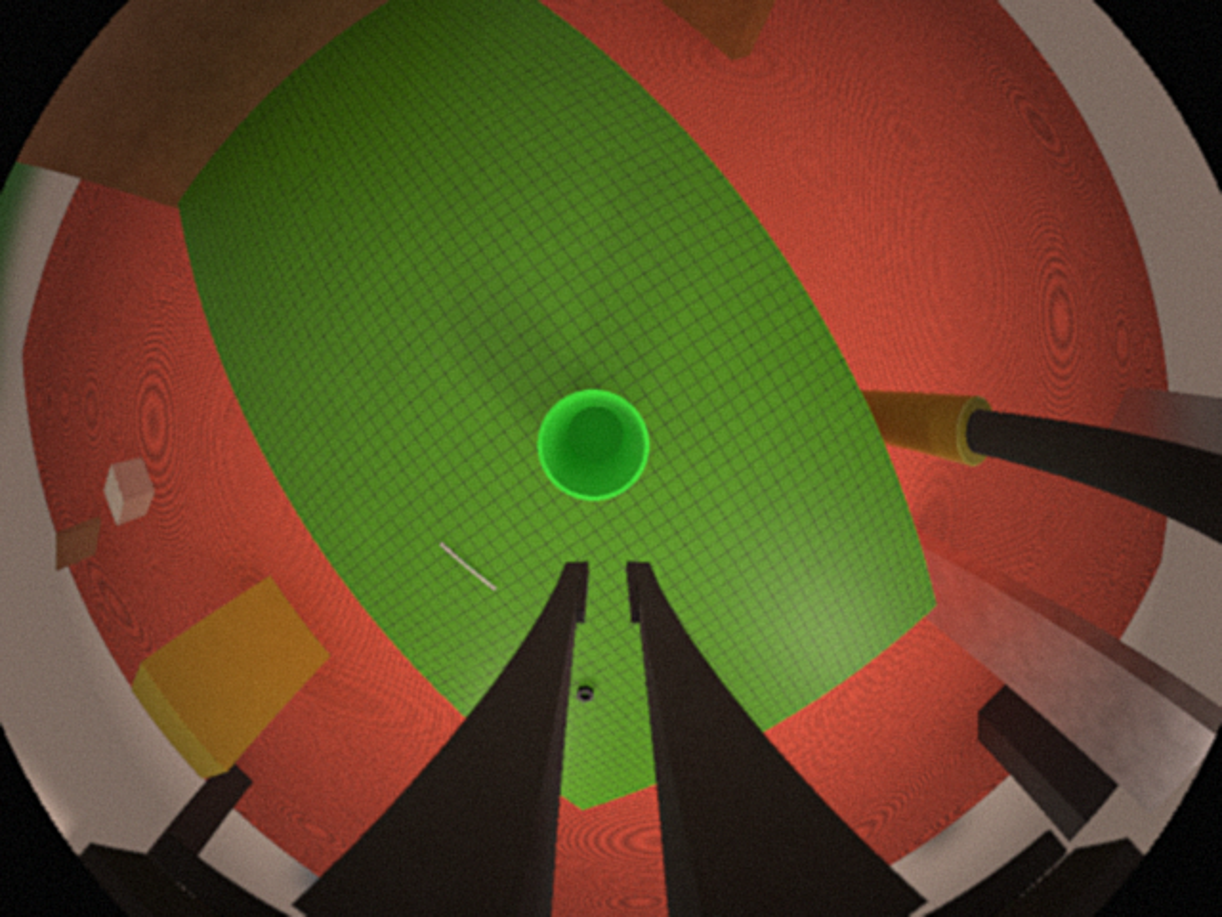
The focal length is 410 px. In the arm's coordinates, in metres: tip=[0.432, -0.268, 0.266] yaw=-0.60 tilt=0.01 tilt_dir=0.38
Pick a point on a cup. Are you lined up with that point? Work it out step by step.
Cup: at (592, 446)
Spot straight below the gripper: (606, 448)
Error right in the image ~ -0.013 m
Error up in the image ~ 0.002 m
Image right, in the arm's axes = (cos(yaw), sin(yaw)) = (cos(-0.60), sin(-0.60)) = (0.825, -0.565)
Image up, in the arm's axes = (-sin(yaw), cos(yaw)) = (0.565, 0.825)
Move = error right * image right + error up * image up = -0.013 * (0.825, -0.565) + 0.002 * (0.565, 0.825) = (-0.010, 0.009) m
Target = tip + move = (0.432, -0.268) + (-0.010, 0.009) = (0.422, -0.259) m
Distance to move = sqrt((-0.010)**2 + 0.009**2) = 0.013 m
Lined up (within 0.02 m)? 0.013 < 0.02, so yes
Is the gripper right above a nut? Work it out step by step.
Nut: at (585, 690)
Spot straight below the gripper: (606, 448)
Error right in the image ~ -0.027 m
Error up in the image ~ -0.283 m
Image right, in the arm's axes = (cos(yaw), sin(yaw)) = (cos(-0.60), sin(-0.60)) = (0.825, -0.565)
Image up, in the arm's axes = (-sin(yaw), cos(yaw)) = (0.565, 0.825)
Move = error right * image right + error up * image up = -0.027 * (0.825, -0.565) + (-0.283) * (0.565, 0.825) = (-0.182, -0.218) m
Target = tip + move = (0.432, -0.268) + (-0.182, -0.218) = (0.250, -0.486) m
Distance to move = sqrt((-0.182)**2 + (-0.218)**2) = 0.284 m
Lined up (within 0.02 m)? 0.284 >= 0.02, so no
